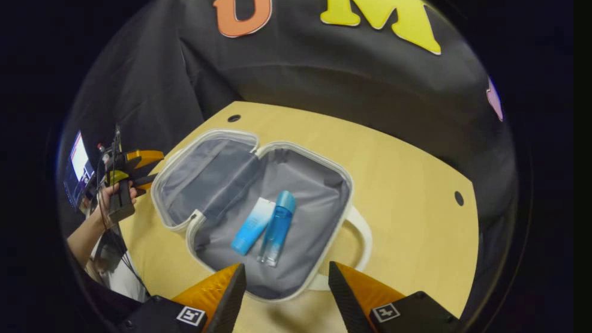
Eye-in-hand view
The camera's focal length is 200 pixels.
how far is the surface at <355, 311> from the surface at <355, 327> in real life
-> 1.2 cm.
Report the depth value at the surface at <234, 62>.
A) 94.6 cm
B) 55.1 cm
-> B)
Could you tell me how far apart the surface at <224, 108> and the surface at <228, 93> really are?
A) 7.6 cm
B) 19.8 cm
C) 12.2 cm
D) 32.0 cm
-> A)
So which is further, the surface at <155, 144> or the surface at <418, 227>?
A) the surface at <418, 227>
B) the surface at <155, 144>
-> B)
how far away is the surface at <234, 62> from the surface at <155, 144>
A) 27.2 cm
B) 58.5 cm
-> B)
